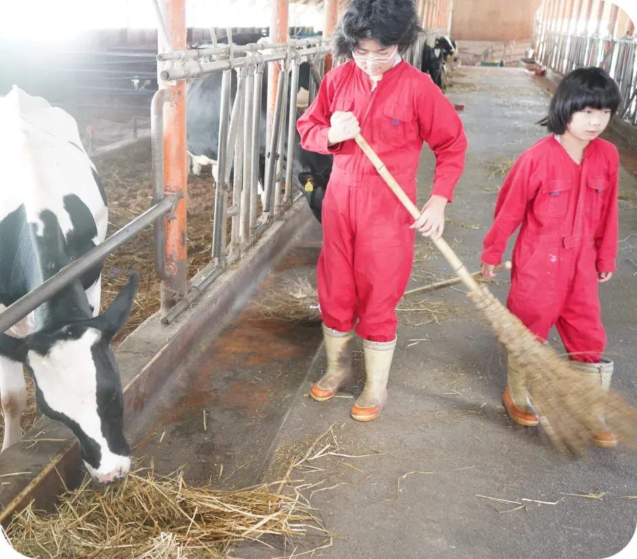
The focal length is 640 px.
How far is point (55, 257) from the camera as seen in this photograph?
2.28 m

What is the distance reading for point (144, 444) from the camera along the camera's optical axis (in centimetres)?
279

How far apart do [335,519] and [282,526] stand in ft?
0.64

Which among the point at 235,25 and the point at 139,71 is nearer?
the point at 139,71

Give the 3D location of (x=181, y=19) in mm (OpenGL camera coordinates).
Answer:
(-651, 1240, -3066)

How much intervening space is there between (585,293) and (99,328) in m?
1.86

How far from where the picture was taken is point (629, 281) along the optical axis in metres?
4.45

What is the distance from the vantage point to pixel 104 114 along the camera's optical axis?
10461mm

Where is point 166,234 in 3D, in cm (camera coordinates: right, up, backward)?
(-78, 23, -330)

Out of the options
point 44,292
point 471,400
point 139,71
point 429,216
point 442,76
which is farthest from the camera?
point 442,76

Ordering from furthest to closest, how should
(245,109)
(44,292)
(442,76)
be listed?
(442,76), (245,109), (44,292)

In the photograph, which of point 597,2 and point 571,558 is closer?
point 571,558

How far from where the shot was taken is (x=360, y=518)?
2.25 meters

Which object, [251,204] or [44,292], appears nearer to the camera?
[44,292]

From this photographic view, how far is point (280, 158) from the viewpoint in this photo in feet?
16.0

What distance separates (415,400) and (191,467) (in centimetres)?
106

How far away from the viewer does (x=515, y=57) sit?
32188 millimetres

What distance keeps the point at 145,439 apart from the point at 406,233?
1.44 m

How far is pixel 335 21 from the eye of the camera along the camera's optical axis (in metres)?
6.34

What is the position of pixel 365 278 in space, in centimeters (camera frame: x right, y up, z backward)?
(20, 0, -267)

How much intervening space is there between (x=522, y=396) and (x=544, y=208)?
2.72ft

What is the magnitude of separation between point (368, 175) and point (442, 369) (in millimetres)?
1240

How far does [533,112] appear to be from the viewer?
12.9m
